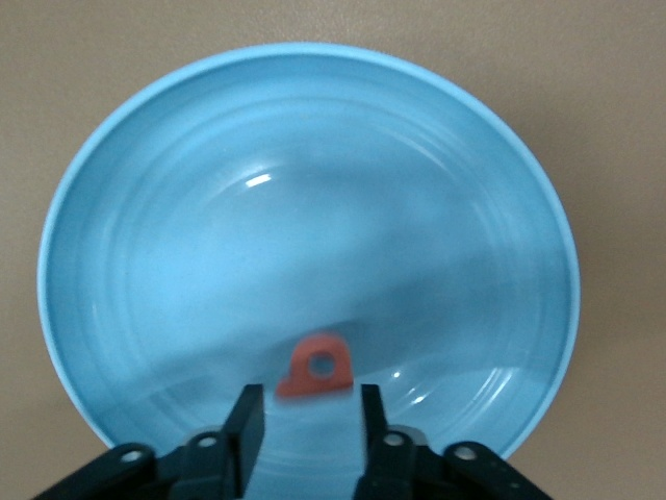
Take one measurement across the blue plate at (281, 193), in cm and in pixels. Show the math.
True size ≈ 18.7 cm
Edge pixels: (39, 271), (577, 271)
Apparent size = 577 − 39 = 538 px
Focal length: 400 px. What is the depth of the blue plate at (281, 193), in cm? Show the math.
Distance from the camera = focal length × true size ÷ apparent size = 400 × 18.7 ÷ 538 = 13.9 cm
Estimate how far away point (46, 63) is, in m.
0.142
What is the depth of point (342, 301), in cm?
16.7
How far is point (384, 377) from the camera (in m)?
0.177
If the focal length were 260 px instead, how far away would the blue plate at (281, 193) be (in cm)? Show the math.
Distance from the camera = focal length × true size ÷ apparent size = 260 × 18.7 ÷ 538 = 9.0 cm
